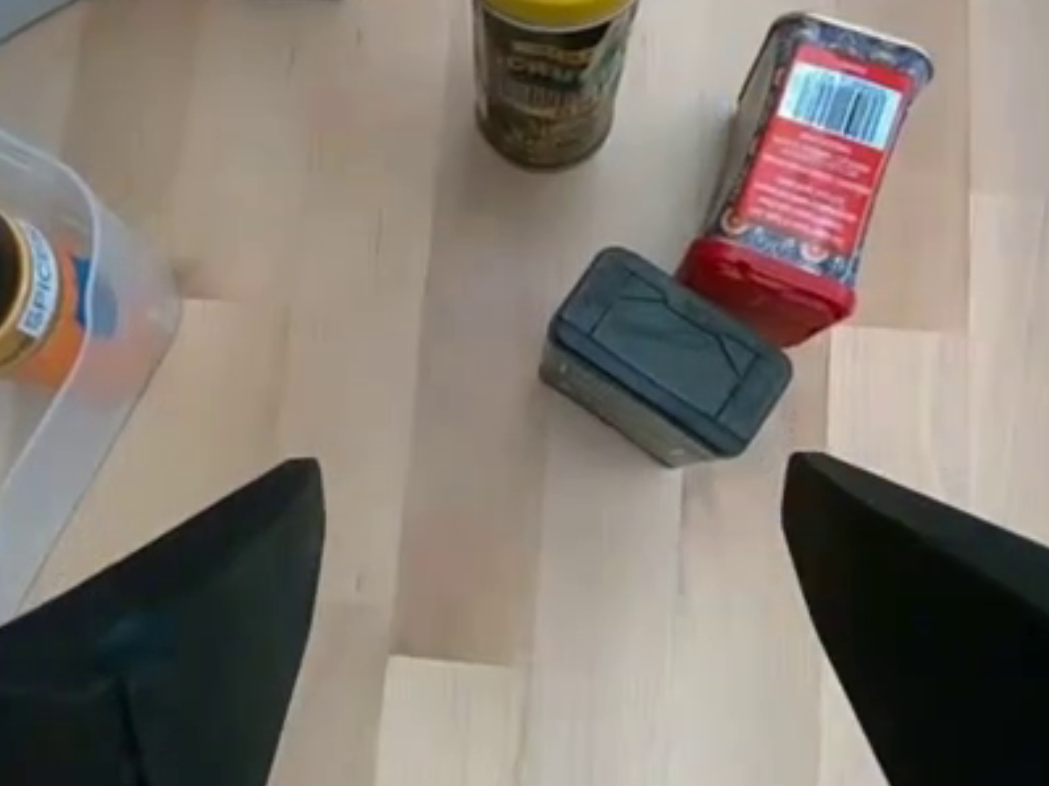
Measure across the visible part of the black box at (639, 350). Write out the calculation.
True span: about 5.8 cm
Edge pixels: (563, 300), (758, 430)
Apparent span = sqrt((758 - 563)^2 + (430 - 300)^2) = 234 px
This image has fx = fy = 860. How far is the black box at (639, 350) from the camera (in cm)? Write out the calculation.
Distance = focal length * true span / apparent span = 860 * 5.8 / 234 = 21.3 cm
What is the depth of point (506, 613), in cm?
28.4
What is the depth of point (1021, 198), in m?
0.298
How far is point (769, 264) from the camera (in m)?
0.231
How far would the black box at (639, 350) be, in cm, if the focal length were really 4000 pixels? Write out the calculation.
Distance = focal length * true span / apparent span = 4000 * 5.8 / 234 = 99.1 cm
